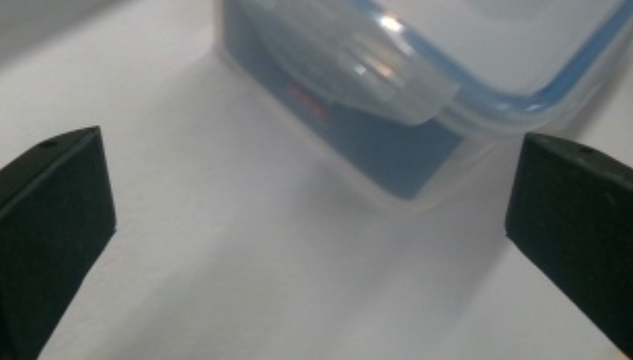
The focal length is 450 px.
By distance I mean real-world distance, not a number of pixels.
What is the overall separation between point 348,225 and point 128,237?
0.241 feet

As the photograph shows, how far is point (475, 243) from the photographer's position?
165 millimetres

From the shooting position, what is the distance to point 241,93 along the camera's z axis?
0.17 metres

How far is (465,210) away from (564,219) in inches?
3.42

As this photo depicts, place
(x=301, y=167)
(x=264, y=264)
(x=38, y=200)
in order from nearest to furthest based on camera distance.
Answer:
(x=38, y=200) < (x=264, y=264) < (x=301, y=167)

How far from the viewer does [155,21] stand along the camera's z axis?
18.4 cm

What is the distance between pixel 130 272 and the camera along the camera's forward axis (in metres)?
0.13

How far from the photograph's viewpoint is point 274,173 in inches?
6.34

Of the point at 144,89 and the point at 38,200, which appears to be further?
the point at 144,89

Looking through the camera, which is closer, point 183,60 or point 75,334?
point 75,334

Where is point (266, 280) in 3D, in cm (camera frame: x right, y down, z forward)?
(-1.6, 3.2, 14.2)

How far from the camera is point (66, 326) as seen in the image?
0.12m

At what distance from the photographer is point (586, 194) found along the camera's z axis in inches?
3.15

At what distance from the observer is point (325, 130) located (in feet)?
0.55

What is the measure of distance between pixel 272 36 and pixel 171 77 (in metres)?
0.05

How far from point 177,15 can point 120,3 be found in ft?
0.08

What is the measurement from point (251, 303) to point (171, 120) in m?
0.07

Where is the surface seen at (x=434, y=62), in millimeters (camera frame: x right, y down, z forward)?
(30, -30, 115)

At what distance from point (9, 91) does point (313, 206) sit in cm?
12.0

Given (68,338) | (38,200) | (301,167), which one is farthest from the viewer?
(301,167)

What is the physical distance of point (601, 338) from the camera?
0.16 m

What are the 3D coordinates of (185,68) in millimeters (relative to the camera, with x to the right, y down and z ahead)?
(-53, -45, 175)

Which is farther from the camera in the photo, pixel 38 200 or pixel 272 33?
pixel 272 33
